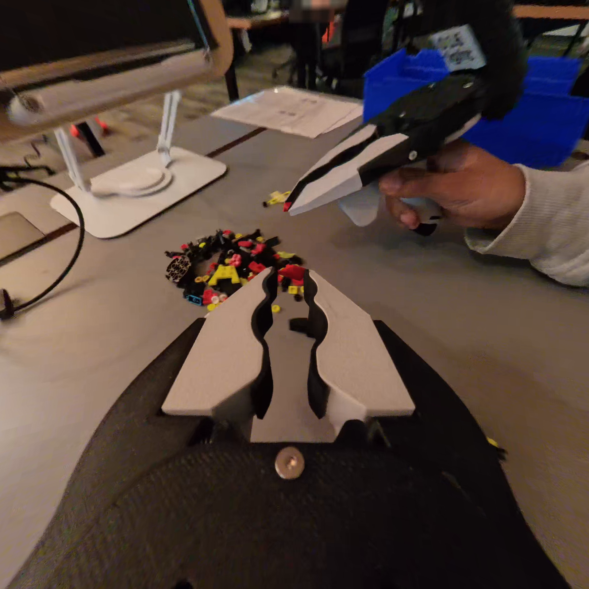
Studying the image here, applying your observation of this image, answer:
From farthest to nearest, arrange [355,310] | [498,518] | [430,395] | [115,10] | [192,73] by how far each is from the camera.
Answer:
[192,73], [115,10], [355,310], [430,395], [498,518]

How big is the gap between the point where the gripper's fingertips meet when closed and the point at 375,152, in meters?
0.113

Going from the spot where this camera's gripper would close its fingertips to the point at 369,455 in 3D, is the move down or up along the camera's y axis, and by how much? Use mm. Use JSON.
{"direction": "down", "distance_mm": 48}

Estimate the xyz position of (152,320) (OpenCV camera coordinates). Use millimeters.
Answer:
(-137, 25, 238)

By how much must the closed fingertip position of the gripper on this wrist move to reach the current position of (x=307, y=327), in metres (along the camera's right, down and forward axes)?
(0.012, 0.044, 0.066)

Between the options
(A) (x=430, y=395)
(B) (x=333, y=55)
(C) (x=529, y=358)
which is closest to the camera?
(A) (x=430, y=395)

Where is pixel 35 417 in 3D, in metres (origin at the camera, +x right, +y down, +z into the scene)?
(-0.196, 0.093, 0.187)

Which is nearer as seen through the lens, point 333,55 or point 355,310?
point 355,310

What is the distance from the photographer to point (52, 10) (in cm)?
20.4

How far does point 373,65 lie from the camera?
6.786 ft

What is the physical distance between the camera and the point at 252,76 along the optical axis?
3.356 meters

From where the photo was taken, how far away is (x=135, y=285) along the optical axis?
265 millimetres

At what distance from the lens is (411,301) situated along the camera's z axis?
9.63 inches

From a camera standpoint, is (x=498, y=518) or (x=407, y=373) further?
(x=407, y=373)

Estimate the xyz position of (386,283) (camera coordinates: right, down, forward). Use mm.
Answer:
(97, -11, 259)

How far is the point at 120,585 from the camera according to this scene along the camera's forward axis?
0.120ft

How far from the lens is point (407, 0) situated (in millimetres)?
2951

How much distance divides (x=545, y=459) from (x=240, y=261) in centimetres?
28.7

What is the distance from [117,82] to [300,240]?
232mm

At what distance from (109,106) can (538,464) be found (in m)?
0.459

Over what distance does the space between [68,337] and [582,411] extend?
426 mm

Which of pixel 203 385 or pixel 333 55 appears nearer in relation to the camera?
pixel 203 385

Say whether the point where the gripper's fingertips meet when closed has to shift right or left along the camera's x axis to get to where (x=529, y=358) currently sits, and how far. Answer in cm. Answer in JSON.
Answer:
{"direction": "right", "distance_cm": 19.6}

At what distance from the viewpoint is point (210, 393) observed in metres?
0.068

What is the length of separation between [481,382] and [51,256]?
0.462 m

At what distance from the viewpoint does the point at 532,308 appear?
0.236 m

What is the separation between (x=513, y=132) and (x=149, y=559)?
50.7 cm
